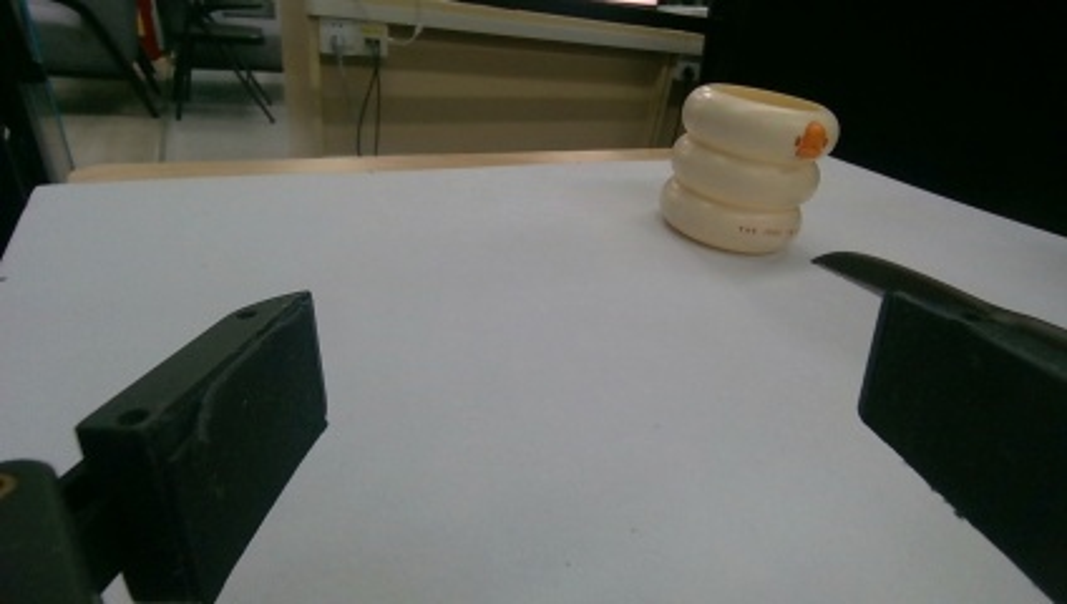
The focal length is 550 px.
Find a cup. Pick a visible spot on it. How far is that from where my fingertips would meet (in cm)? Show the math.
Where the fingertips would meet: at (581, 311), depth ~ 11.2 cm
Cup: at (748, 167), depth ~ 35.5 cm
Forward = object depth - fingertip depth = 35.5 - 11.2 = 24.3 cm
Right of the fingertips ~ 13.0 cm
Down from the fingertips ~ -9.0 cm
Distance = sqrt(forward**2 + right**2 + down**2) = sqrt(24.3**2 + 13.0**2 + (-9.0)**2) = 29.0 cm
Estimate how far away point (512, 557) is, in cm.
16.7
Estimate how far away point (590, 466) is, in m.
0.202
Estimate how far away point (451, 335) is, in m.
0.263
